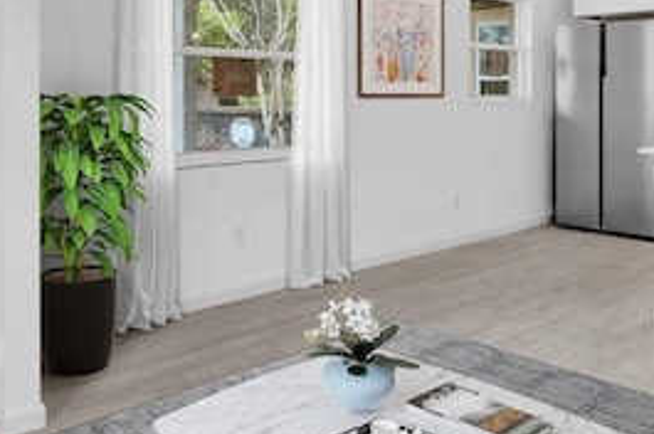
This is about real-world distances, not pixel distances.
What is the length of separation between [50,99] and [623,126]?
4.82 meters

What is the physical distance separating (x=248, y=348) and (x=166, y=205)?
887 millimetres

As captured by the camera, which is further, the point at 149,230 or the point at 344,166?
the point at 344,166

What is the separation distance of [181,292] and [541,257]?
2736 millimetres

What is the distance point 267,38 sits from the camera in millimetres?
4607

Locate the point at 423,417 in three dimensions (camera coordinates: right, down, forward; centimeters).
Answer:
(24, 48, 198)

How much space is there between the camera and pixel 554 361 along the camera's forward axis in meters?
3.63

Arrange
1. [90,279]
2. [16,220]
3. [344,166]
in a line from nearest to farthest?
1. [16,220]
2. [90,279]
3. [344,166]

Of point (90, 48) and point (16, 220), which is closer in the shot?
point (16, 220)

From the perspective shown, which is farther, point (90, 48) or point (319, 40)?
point (319, 40)

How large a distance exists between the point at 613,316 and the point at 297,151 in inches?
80.5

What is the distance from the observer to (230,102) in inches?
179

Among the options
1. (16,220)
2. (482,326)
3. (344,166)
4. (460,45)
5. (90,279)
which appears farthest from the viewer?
(460,45)

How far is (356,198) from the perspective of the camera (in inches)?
208

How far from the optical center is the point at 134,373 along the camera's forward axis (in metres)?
3.52

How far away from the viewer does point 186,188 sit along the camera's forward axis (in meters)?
4.32

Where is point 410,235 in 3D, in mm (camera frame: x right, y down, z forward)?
(622, 112, 5717)

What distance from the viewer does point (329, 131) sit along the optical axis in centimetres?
485

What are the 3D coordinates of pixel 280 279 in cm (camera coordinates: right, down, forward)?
(-29, 36, 485)

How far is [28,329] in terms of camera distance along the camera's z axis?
2991 mm

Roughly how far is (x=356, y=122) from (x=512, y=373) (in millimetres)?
2254

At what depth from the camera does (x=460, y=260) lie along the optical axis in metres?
5.62

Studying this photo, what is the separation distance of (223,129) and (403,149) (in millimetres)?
1549
